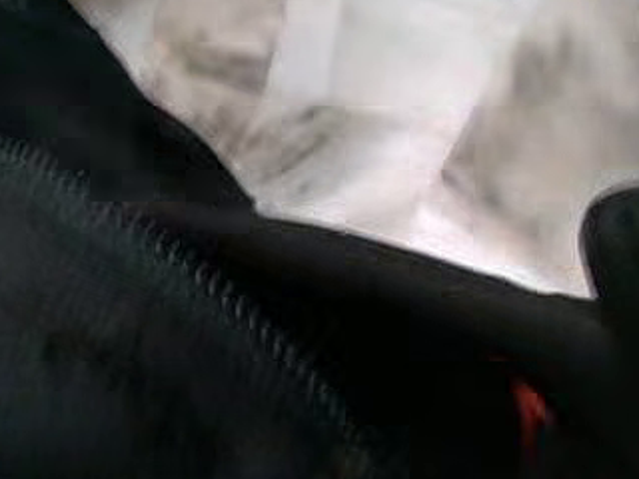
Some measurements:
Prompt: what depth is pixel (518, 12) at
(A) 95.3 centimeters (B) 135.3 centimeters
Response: A

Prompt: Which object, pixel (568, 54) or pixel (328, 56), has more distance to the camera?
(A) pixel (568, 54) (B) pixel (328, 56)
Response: B

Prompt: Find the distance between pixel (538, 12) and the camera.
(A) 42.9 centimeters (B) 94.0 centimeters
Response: B

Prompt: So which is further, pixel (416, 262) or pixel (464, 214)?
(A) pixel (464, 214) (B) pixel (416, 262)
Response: A

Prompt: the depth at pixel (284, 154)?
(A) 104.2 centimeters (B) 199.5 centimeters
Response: A

